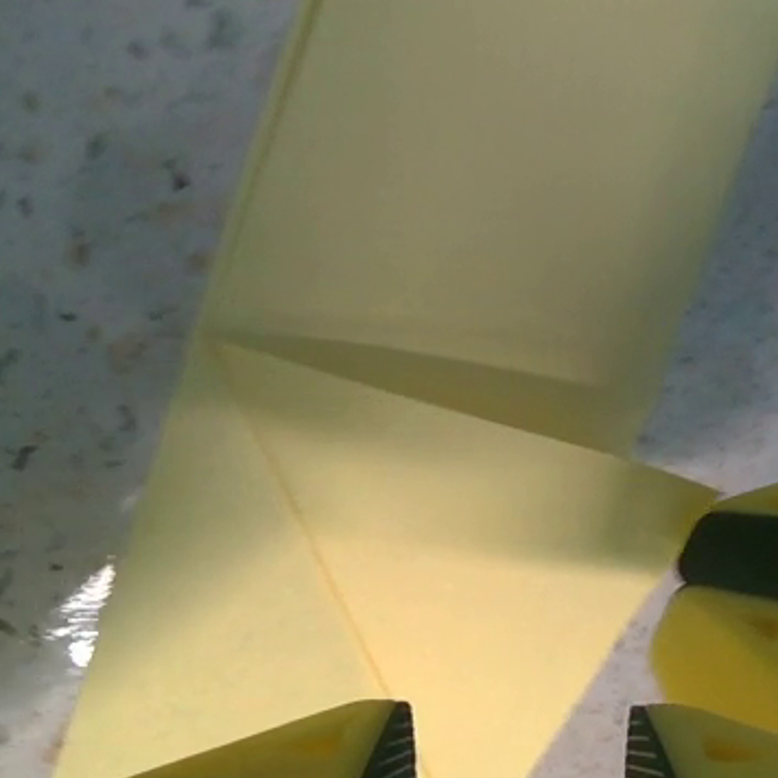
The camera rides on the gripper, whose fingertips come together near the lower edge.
Laterally, the yellow paper sheet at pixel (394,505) lies away from the gripper tips by 2 centimetres left.
Only counting the approach direction, the yellow paper sheet is forward of the fingertip plane by 4 centimetres.
